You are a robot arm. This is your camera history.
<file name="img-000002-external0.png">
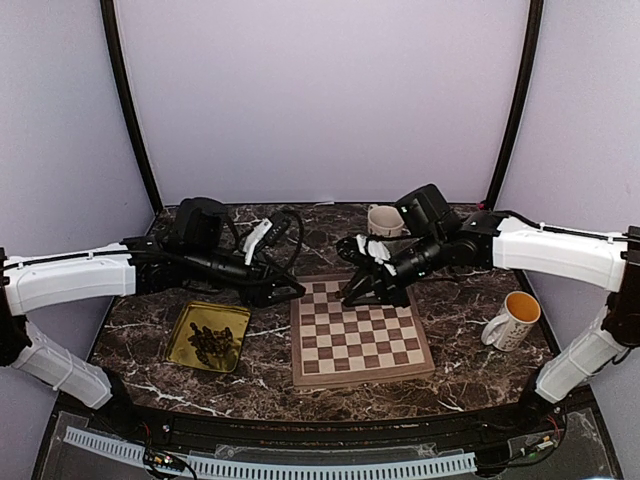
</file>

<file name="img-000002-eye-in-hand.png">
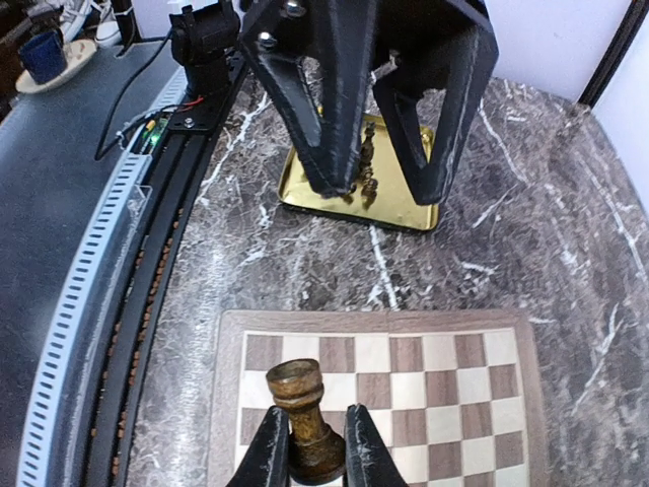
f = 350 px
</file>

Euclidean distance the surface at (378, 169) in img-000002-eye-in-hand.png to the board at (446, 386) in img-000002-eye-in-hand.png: 25.7 cm.
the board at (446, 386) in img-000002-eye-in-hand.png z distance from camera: 25.8 cm.
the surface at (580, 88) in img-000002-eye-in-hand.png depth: 57.7 cm.
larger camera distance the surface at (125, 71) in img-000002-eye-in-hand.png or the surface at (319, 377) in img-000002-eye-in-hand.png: The surface at (125, 71) in img-000002-eye-in-hand.png.
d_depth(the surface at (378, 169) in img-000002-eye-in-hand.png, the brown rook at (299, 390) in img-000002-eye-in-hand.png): 33.2 cm.
